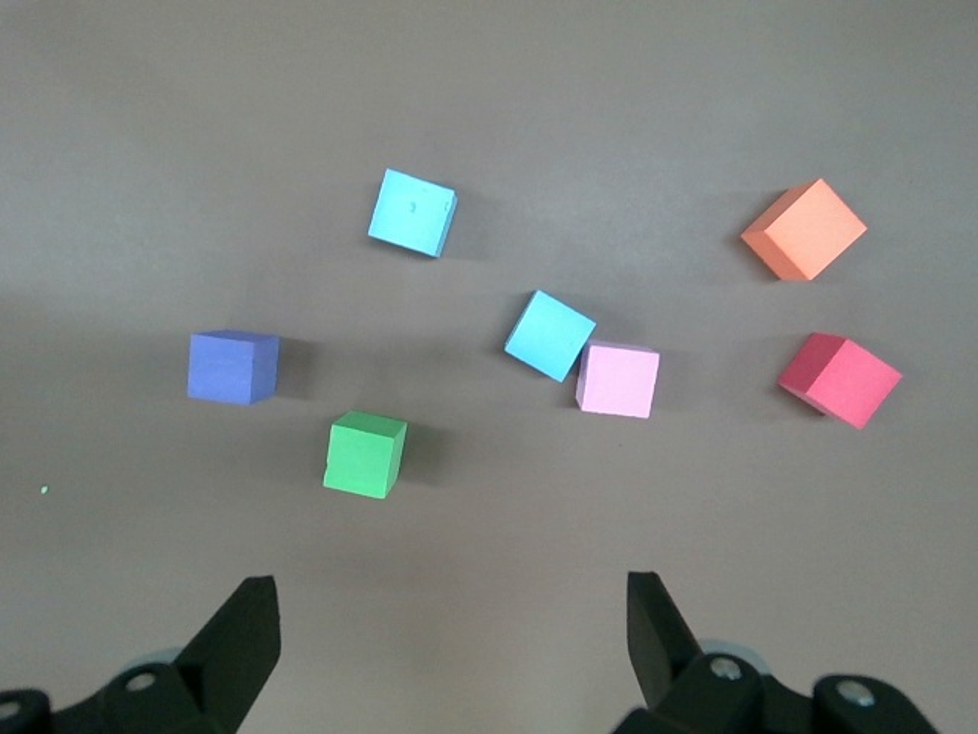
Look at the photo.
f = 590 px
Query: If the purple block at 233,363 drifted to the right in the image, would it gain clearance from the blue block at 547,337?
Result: No
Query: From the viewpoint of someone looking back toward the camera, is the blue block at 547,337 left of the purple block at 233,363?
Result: Yes
